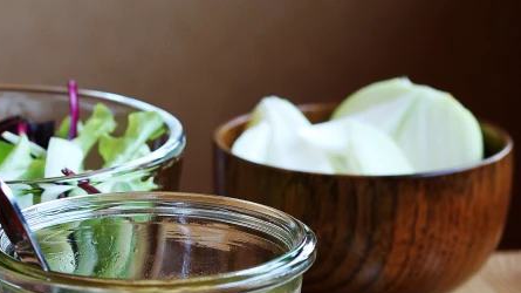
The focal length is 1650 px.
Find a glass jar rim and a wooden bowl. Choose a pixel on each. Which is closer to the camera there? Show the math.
Glass jar rim: at (153, 287), depth ≈ 43.0 cm
Wooden bowl: at (381, 226), depth ≈ 62.0 cm
Depths: 43.0 < 62.0
Answer: glass jar rim
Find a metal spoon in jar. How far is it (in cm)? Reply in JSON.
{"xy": [38, 259], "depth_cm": 45.9}
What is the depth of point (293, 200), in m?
0.63
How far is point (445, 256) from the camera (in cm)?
63.1
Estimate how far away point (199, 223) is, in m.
0.50
